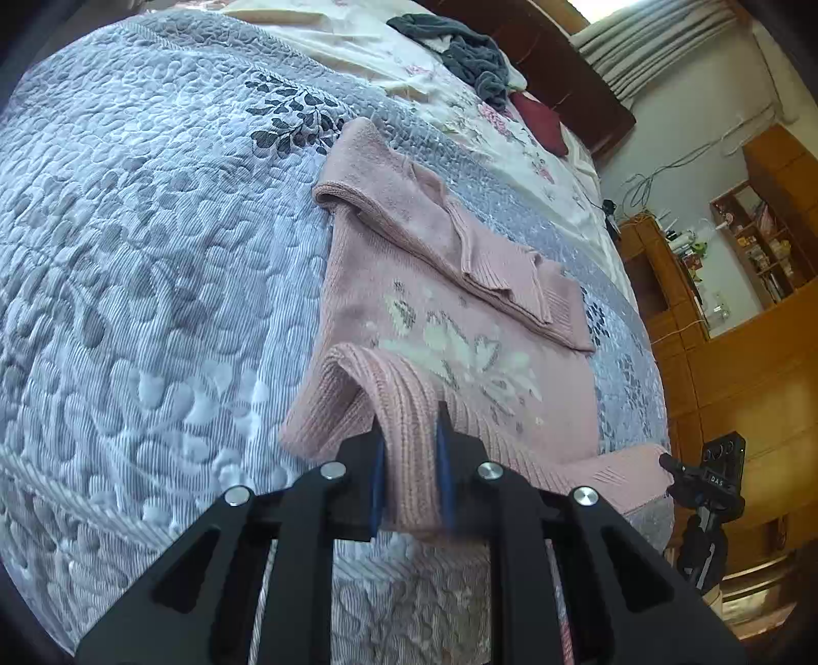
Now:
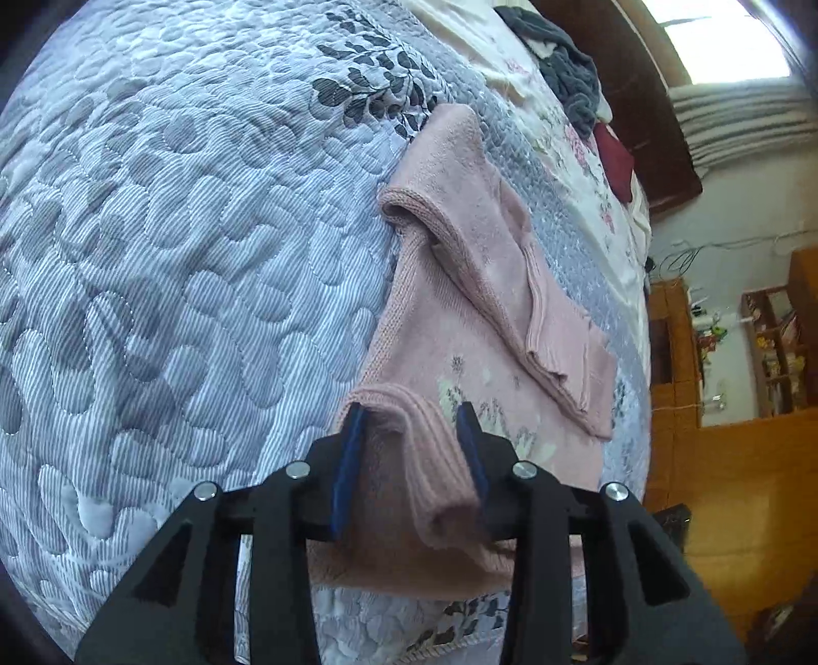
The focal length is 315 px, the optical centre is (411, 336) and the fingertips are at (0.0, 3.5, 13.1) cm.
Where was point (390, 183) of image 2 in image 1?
[318, 184]
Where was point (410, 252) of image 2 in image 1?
[341, 221]
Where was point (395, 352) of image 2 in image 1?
[343, 279]
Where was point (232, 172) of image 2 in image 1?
[218, 196]
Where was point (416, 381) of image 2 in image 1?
[363, 297]
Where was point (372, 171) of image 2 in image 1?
[306, 181]
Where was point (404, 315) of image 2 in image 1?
[344, 258]
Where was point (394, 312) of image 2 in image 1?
[336, 256]
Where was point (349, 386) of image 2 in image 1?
[317, 302]
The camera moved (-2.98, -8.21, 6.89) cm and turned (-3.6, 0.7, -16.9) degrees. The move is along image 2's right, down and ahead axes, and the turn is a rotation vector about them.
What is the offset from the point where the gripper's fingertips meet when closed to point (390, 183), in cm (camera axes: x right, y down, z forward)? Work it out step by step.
In image 1: (318, 184)
Lens distortion: too large to triangulate
Depth ~ 17.5 cm
Right of the camera ~ -1.3 cm
Down from the camera ~ -9.3 cm
From the fingertips = (right, down, depth) - fingertips = (-1.3, -9.3, 17.5) - (0.0, 3.5, 13.1) = (-1.3, -12.8, 4.4) cm
Is that point where the fingertips would close? no
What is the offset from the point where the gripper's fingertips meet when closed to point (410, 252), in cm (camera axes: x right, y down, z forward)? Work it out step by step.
In image 1: (341, 221)
Lens distortion: too large to triangulate
Depth ~ 17.8 cm
Right of the camera = (x - centre x) * depth / focal length = (410 - 411) * 17.8 / 315 = -0.1 cm
Down from the camera = (y - centre y) * depth / focal length = (252 - 336) * 17.8 / 315 = -4.7 cm
From the fingertips = (right, down, depth) - fingertips = (-0.1, -4.7, 17.8) - (0.0, 3.5, 13.1) = (-0.1, -8.2, 4.7) cm
Is that point where the fingertips would close? no
